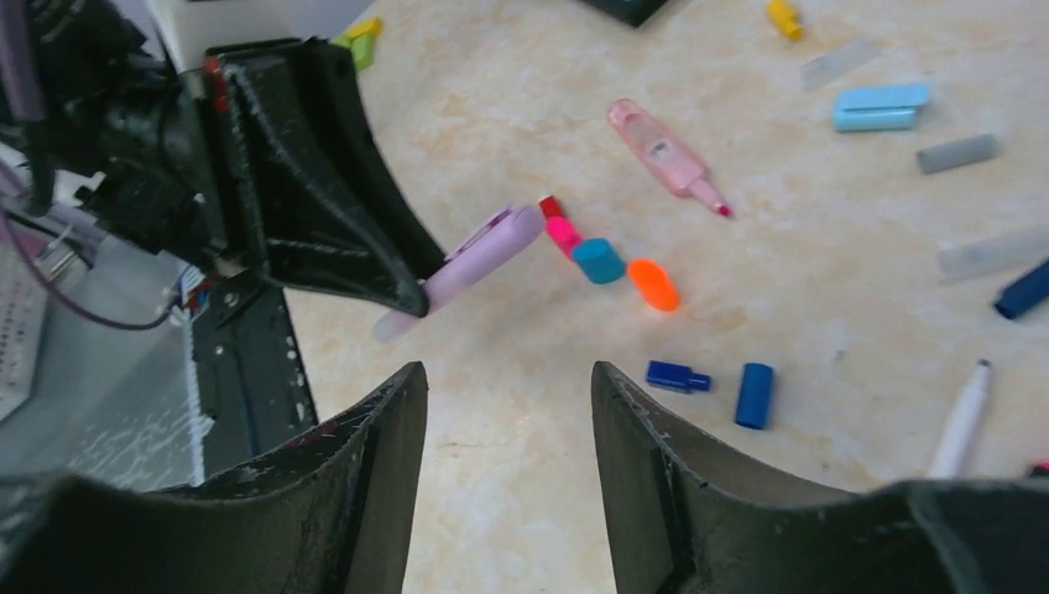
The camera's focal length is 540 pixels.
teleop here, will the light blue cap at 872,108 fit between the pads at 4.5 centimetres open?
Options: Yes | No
Yes
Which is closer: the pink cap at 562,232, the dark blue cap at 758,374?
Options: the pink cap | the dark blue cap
the dark blue cap
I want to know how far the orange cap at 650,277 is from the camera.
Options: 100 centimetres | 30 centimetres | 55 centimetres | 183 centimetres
30 centimetres
